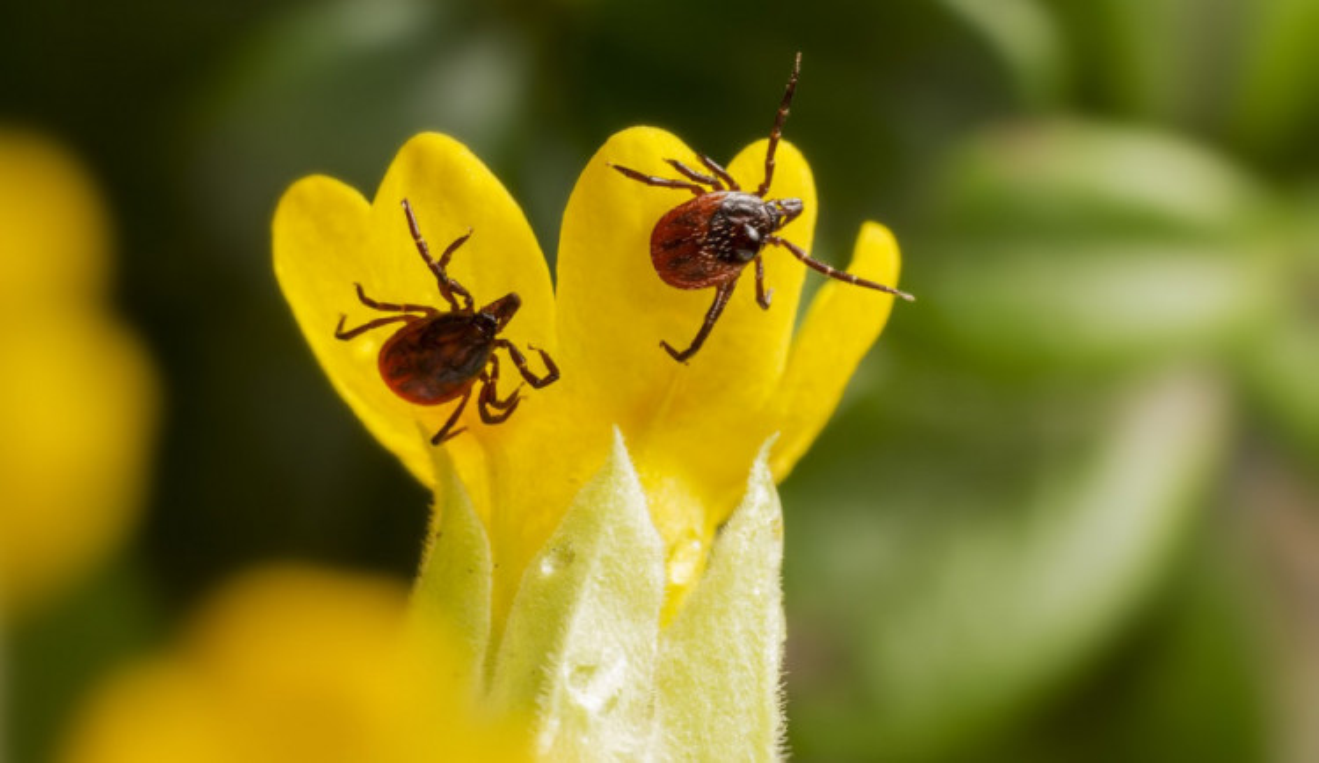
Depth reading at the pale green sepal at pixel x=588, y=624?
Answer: 49mm.
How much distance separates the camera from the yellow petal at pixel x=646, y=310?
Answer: 51mm.
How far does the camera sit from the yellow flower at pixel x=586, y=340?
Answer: 51mm.
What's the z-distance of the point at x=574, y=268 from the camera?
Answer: 51mm.
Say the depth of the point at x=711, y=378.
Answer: 52mm.
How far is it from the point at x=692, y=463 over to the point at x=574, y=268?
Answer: 5mm.
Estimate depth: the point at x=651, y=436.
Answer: 52mm.
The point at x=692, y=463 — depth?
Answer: 53mm.
